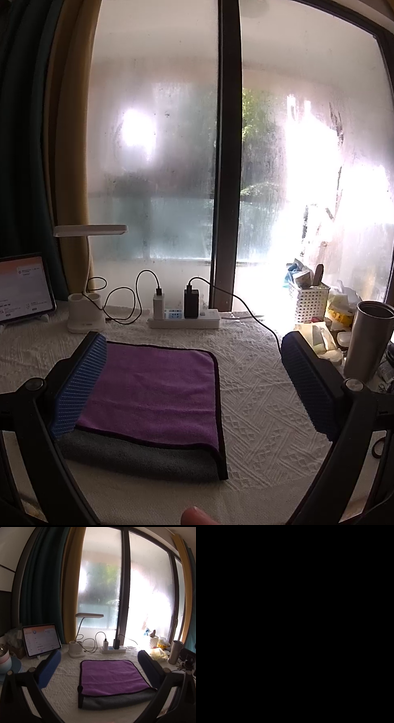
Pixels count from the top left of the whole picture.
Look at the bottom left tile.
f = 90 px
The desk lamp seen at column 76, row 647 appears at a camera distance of 55.7cm.
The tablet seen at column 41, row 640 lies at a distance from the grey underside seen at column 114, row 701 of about 48.6cm.
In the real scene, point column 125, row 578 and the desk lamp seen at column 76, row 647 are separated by 69.4cm, point to point.
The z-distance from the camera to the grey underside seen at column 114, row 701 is 22.3cm.
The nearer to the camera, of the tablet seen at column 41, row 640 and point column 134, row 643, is the tablet seen at column 41, row 640.
